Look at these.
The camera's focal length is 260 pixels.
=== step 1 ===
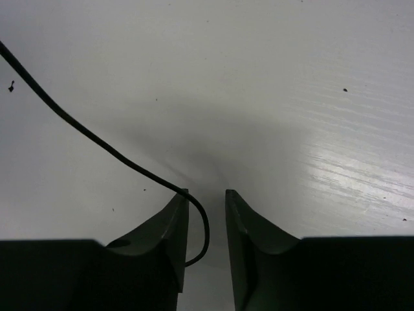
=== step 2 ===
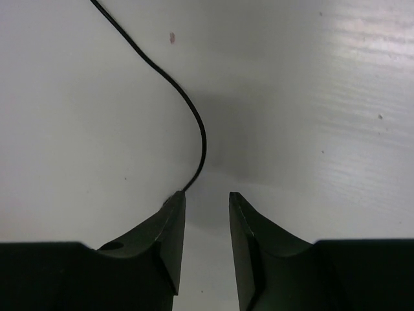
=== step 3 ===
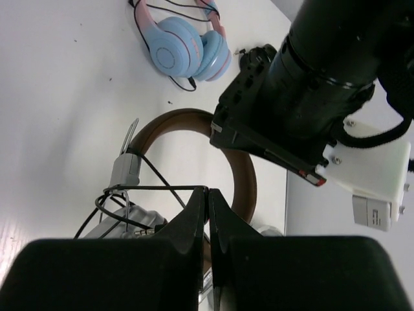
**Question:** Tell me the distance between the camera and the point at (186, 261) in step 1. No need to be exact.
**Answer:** The image puts the point at (186, 261) in step 1 at a depth of 16 centimeters.

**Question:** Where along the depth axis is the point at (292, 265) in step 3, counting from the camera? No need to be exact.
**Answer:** Seen from the camera, the point at (292, 265) in step 3 lies at a depth of 3 centimeters.

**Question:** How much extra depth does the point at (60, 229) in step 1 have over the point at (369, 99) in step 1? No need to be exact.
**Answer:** With the point at (369, 99) in step 1 set to zero depth, the point at (60, 229) in step 1 sits at 5 centimeters.

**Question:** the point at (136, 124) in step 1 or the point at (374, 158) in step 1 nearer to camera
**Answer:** From the camera's viewpoint, the closer of the point at (136, 124) in step 1 and the point at (374, 158) in step 1 is the point at (374, 158) in step 1.

